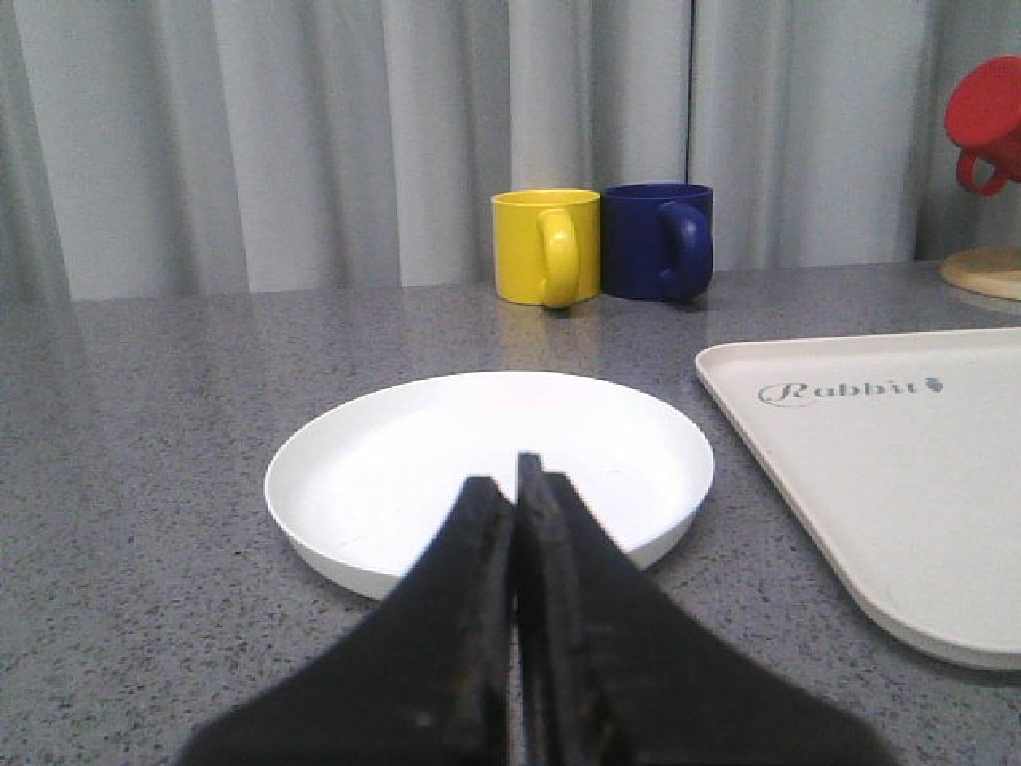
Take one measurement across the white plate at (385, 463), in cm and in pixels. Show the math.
Physical size ≈ 17.8 cm
Opposite edges: (267, 504), (711, 453)
Size in the image = √((711 − 267)² + (504 − 453)²) = 447 px
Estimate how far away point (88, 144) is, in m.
0.667
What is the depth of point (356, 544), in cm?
30.5
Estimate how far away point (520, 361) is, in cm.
50.3
